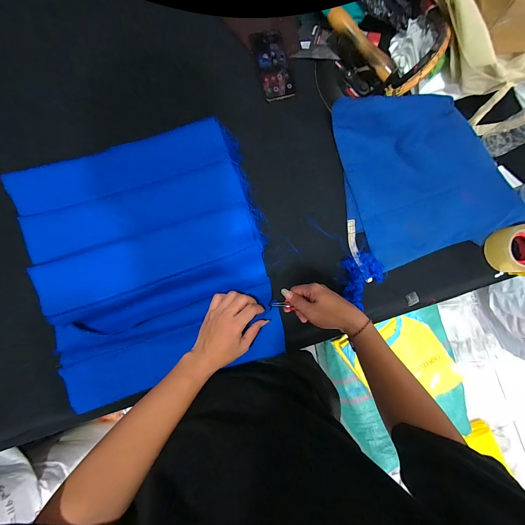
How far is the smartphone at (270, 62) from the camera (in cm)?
57.7
